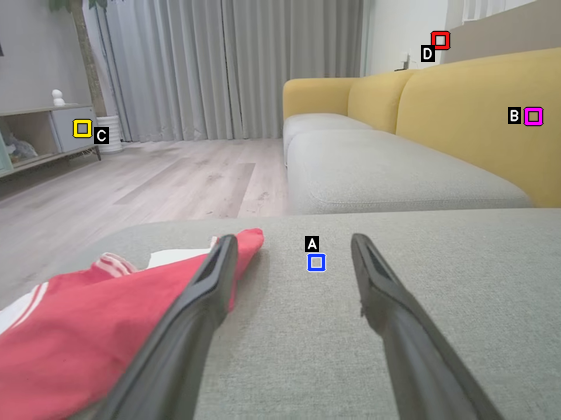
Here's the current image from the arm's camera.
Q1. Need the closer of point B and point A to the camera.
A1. point A

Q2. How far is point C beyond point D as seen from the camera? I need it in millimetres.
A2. 797

